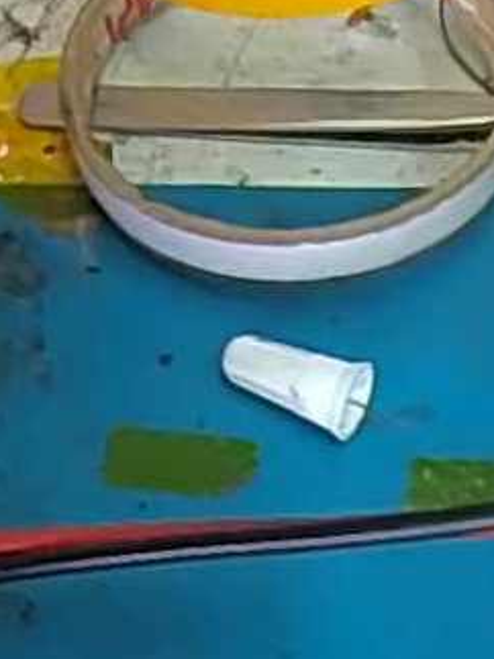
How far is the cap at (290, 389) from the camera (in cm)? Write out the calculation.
Opposite edges: (221, 367), (371, 401)
Actual size ≈ 2.4 cm
Apparent size = √((371 - 221)² + (401 - 367)²) = 154 px
Focal length ≈ 1350 px
Distance = focal length · actual size / apparent size = 1350 · 2.4 / 154 = 21.0 cm
